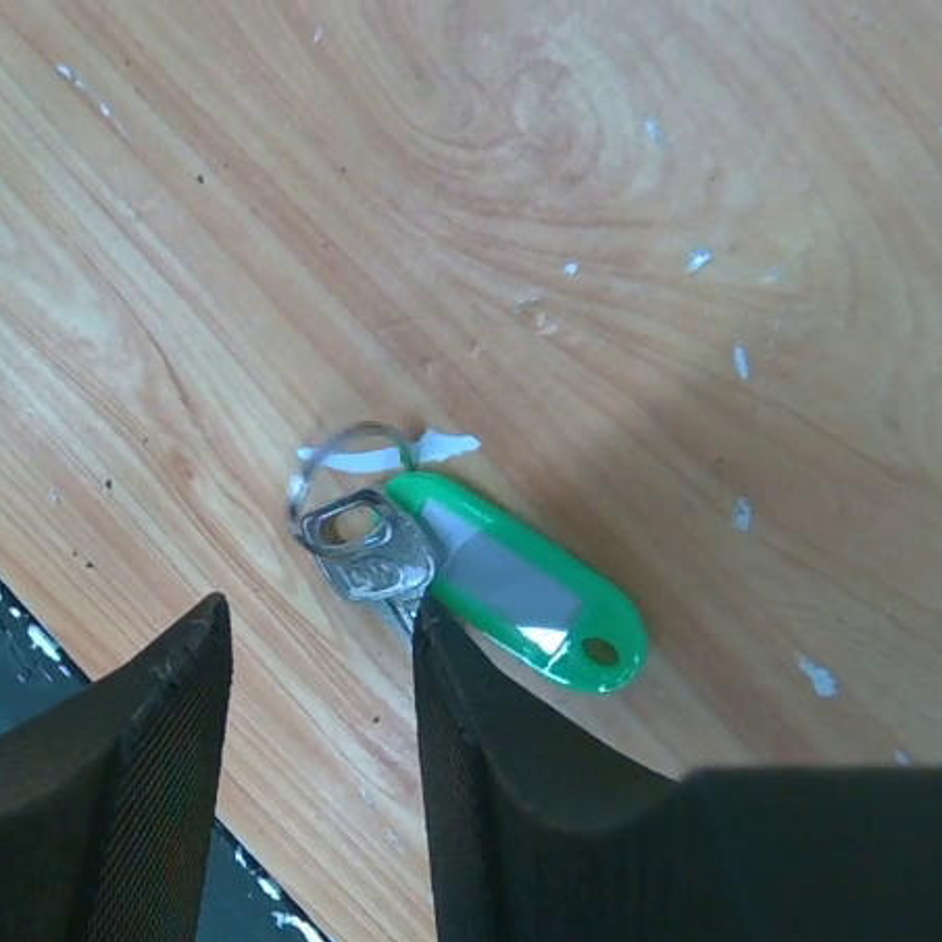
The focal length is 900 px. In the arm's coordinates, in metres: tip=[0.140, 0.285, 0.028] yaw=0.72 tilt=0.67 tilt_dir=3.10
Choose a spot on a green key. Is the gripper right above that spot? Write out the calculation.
Green key: at (517, 601)
Where the gripper would land: (353, 583)
Error right in the picture ≈ 0.030 m
Error up in the picture ≈ 0.007 m
Picture right, in the arm's axes = (cos(yaw), sin(yaw)) = (cos(0.72), sin(0.72)) = (0.752, 0.659)
Picture up, in the arm's axes = (-sin(yaw), cos(yaw)) = (-0.659, 0.752)
Move = error right × picture right + error up × picture up = 0.030 × (0.752, 0.659) + 0.007 × (-0.659, 0.752) = (0.018, 0.025) m
Goal = tip + move = (0.140, 0.285) + (0.018, 0.025) = (0.158, 0.310) m
Length of the move = √(0.018² + 0.025²) = 0.031 m
Lined up (within 0.02 m)? 0.031 ≥ 0.02, so no
